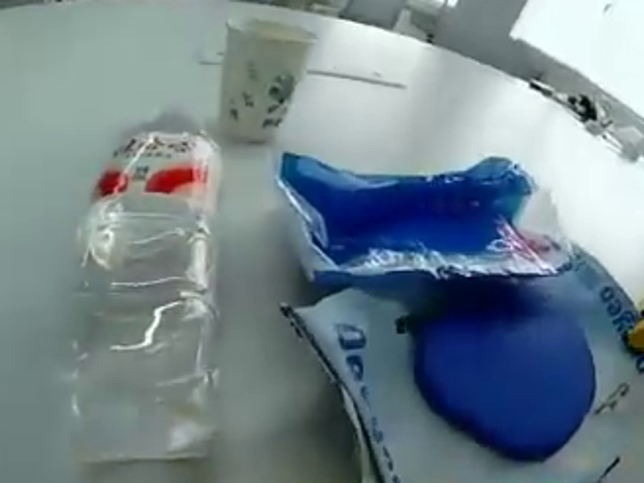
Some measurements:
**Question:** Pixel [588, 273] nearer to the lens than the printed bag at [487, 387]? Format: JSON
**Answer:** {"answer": false}

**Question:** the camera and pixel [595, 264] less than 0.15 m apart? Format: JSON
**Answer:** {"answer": false}

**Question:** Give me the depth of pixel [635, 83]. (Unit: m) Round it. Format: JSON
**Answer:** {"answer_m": 1.80}

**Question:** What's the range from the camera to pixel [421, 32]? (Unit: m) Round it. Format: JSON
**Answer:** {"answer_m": 2.89}

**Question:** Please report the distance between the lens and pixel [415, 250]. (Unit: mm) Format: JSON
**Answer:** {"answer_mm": 162}

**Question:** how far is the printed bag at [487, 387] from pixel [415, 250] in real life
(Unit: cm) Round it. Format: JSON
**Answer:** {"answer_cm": 6}

